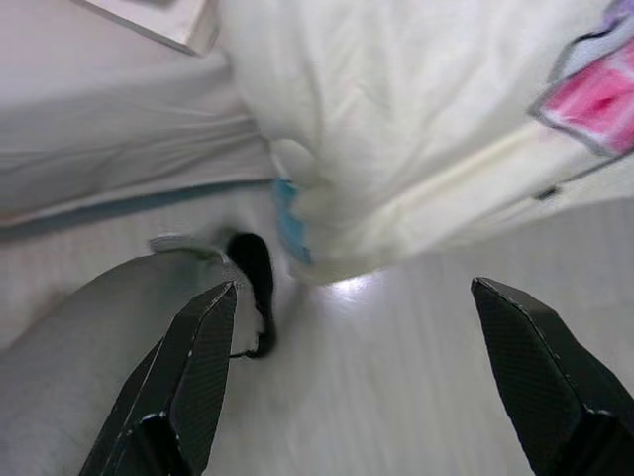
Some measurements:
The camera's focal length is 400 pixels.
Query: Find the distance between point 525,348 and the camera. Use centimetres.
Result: 8.5cm.
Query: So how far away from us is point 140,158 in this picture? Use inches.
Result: 14.1in.
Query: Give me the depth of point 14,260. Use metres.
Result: 0.590m.
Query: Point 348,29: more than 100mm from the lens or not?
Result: Yes.
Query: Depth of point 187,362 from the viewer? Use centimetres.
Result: 7.7cm.
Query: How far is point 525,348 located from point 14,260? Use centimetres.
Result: 70.6cm.
